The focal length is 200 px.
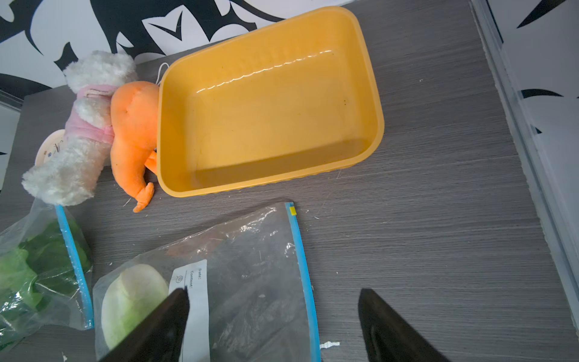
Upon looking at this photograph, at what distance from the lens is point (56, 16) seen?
0.398 metres

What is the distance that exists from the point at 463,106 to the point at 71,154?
0.640 metres

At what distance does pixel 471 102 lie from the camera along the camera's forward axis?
0.305 meters

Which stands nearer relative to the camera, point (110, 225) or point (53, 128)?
point (110, 225)

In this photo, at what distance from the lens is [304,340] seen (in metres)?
0.291

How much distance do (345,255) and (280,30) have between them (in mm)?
347

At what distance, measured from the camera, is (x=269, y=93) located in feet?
1.258

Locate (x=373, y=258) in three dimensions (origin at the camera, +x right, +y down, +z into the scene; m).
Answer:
(0.136, 0.102, 0.291)

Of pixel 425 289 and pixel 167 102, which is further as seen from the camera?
pixel 167 102

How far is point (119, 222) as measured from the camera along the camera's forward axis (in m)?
0.415

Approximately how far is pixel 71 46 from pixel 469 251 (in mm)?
829

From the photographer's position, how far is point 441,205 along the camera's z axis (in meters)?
0.284

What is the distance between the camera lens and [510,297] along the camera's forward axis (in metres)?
0.248

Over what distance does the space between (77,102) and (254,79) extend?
0.328 meters

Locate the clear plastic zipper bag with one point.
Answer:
(251,282)

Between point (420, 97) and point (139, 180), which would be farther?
point (139, 180)

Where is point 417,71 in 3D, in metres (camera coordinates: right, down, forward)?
(0.229, -0.170, 0.334)

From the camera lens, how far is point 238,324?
31.8 cm
